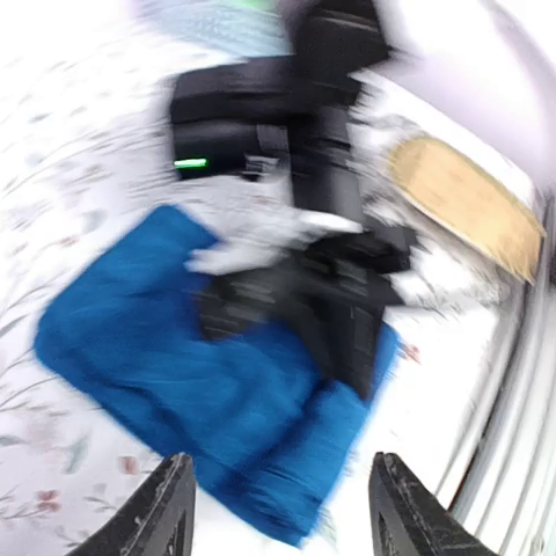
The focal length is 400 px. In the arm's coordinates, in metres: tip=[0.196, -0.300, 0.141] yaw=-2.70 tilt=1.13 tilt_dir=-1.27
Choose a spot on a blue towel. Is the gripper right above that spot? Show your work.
Blue towel: at (244, 404)
Going straight down, the gripper lands at: (218, 504)
Offset right in the image ≈ 0.010 m
Offset up in the image ≈ 0.058 m
Image right, in the arm's axes = (cos(yaw), sin(yaw)) = (cos(-2.70), sin(-2.70)) = (-0.904, -0.427)
Image up, in the arm's axes = (-sin(yaw), cos(yaw)) = (0.427, -0.904)
Move = offset right · image right + offset up · image up = 0.010 · (-0.904, -0.427) + 0.058 · (0.427, -0.904) = (0.016, -0.057) m
Goal = tip + move = (0.196, -0.300) + (0.016, -0.057) = (0.212, -0.357) m
Distance to move = √(0.016² + (-0.057)²) = 0.059 m
Lined up (within 0.02 m)? 0.059 ≥ 0.02, so no
